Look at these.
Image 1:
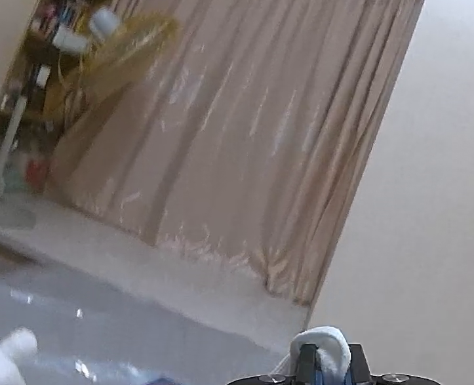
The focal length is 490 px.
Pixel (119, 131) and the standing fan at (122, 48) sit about 0.61m from each other.
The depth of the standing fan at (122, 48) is 1.69m.
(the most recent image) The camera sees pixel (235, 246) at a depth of 2.12m.
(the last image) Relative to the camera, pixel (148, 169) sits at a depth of 2.20m.
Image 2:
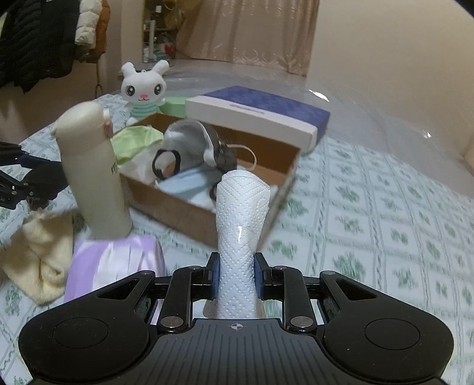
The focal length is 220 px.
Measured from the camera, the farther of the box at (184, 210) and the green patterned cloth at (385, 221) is the green patterned cloth.
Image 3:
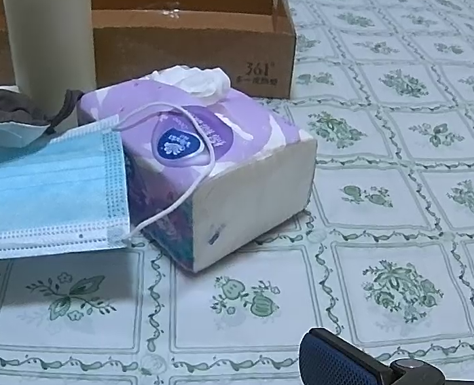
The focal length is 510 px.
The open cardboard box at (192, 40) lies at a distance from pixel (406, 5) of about 0.42m.
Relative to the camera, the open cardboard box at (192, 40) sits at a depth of 0.43m.
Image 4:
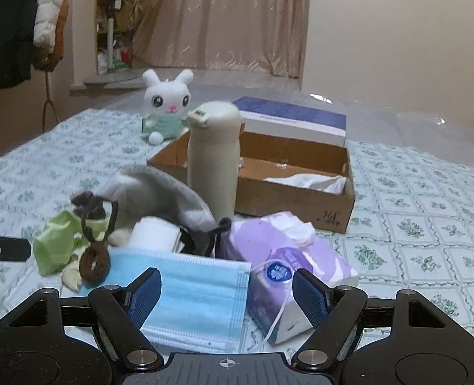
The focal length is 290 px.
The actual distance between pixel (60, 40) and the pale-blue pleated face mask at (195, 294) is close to 1.44m.
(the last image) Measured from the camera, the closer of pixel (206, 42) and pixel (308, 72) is pixel (308, 72).
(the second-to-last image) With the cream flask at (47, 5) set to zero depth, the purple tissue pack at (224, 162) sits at -0.06m.
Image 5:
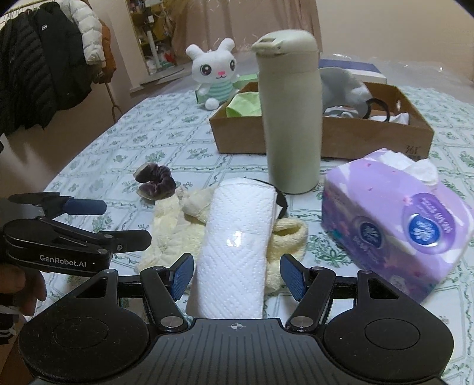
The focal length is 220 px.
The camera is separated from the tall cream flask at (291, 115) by 0.20m.
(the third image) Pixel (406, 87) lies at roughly 0.50m from the camera.
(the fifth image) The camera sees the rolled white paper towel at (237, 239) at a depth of 0.16m.
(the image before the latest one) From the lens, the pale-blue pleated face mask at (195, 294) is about 0.26m away.
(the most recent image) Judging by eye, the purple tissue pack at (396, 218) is 0.12m from the camera.
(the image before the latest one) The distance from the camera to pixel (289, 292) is 0.24m.
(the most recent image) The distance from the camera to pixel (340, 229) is 0.19m.
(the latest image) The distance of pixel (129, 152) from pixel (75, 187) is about 0.15m.
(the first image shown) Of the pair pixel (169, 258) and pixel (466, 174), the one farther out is pixel (169, 258).
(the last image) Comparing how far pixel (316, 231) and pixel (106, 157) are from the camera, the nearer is pixel (316, 231).
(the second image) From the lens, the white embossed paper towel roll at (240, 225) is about 0.14m away.
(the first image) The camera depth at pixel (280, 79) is 2.12m.
